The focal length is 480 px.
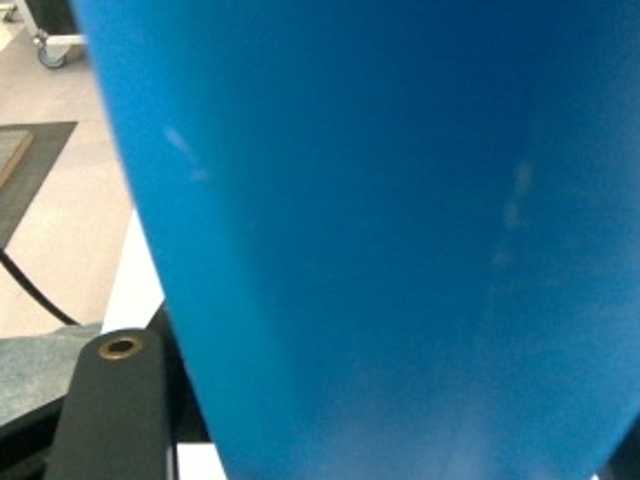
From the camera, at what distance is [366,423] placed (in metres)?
0.062

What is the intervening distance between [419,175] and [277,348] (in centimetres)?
2.6

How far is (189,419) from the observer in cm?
7.8

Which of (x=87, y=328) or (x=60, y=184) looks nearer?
(x=87, y=328)

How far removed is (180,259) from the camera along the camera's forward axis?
0.051 m

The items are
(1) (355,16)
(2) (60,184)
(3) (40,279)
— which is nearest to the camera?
(1) (355,16)

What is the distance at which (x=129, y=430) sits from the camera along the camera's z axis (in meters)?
0.062

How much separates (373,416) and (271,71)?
4.4 centimetres

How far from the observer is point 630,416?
6.6cm

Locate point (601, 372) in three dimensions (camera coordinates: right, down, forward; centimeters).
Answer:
(3.4, 1.6, 5.8)

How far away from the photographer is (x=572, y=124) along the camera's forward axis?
37 mm

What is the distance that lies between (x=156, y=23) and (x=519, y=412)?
5.9cm

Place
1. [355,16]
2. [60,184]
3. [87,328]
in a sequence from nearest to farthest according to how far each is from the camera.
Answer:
1. [355,16]
2. [87,328]
3. [60,184]

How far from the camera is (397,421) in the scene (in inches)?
2.42

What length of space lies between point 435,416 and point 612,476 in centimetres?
3.5

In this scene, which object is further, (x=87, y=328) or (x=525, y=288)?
(x=87, y=328)

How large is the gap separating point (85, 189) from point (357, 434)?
1.491 meters

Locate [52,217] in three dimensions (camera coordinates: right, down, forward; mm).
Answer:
(-729, -61, 1300)

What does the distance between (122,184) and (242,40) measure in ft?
4.829

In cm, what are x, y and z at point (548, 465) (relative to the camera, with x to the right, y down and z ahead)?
(3.3, 3.3, 7.0)

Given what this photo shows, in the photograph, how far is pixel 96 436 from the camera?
0.201ft

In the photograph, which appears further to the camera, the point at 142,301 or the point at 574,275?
the point at 142,301

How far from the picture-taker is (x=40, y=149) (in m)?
1.530
